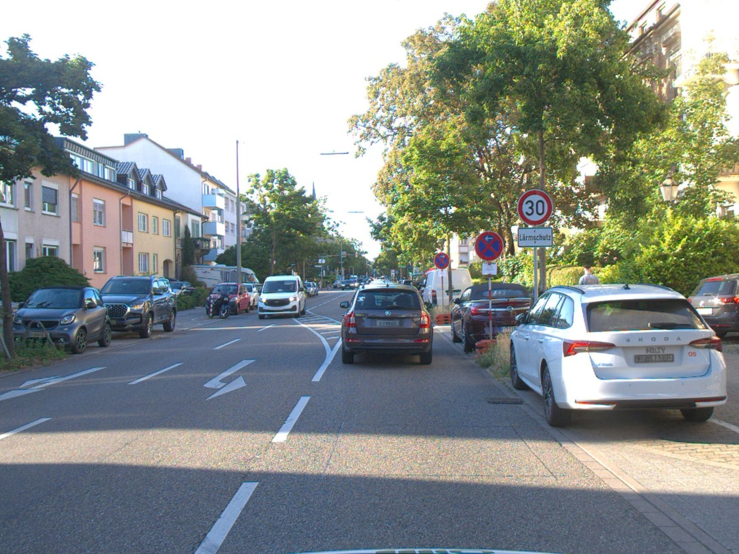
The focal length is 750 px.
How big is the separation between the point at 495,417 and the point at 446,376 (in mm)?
3779

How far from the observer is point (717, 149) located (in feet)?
76.3

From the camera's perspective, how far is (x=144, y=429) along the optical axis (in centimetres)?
798

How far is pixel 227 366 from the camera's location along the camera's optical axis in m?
14.0

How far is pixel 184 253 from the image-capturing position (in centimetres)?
7117

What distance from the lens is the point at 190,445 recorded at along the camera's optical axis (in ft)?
23.5

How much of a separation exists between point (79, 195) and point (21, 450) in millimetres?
43157

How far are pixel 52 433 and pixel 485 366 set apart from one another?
311 inches

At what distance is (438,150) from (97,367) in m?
16.5

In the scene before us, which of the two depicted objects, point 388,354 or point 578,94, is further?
point 388,354

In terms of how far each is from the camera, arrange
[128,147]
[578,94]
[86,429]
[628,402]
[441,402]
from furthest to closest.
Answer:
[128,147], [578,94], [441,402], [86,429], [628,402]

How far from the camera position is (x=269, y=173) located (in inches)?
2089

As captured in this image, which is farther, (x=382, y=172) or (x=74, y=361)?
(x=382, y=172)

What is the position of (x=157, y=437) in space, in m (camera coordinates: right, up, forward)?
(-2.10, -1.51, 7.48)

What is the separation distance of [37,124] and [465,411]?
1323cm

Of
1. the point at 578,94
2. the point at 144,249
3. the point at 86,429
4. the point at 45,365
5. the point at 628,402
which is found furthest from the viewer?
the point at 144,249

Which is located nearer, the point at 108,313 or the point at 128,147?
the point at 108,313

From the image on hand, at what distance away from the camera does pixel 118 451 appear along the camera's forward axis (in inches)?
272

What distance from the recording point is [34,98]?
54.1 feet

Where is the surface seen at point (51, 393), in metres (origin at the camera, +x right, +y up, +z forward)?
(-4.83, -1.68, 11.53)

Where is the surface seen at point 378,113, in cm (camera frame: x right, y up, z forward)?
(44, 765, 3661)

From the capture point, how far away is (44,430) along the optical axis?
829 centimetres

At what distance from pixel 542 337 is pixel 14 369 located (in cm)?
1095
